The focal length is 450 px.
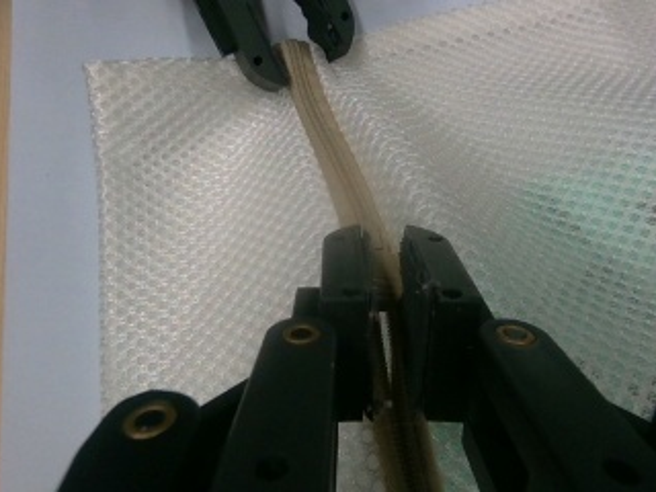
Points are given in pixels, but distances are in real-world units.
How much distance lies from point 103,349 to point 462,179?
124mm

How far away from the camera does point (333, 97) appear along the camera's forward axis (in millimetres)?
160

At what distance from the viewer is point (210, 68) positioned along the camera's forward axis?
0.522ft

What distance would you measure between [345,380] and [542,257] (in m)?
0.080

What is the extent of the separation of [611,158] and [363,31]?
10.5cm

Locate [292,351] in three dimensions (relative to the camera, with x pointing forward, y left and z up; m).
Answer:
(0.064, 0.005, -0.015)

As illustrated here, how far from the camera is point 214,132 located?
6.18 inches

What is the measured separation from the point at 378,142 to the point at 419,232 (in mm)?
58

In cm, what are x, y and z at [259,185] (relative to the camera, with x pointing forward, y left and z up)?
(15.1, 2.3, 2.0)

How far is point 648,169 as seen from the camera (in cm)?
13.4

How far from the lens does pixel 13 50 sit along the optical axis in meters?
0.188

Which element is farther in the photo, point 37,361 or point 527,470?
point 37,361

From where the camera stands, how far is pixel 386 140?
0.475 feet

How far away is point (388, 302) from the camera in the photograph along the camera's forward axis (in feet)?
0.317

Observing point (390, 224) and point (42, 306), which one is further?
point (42, 306)

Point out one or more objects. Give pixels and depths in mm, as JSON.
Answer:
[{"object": "tape", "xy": [331, 144], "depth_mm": 150}]

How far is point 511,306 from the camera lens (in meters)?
0.116

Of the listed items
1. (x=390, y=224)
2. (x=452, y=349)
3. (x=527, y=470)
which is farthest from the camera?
(x=390, y=224)
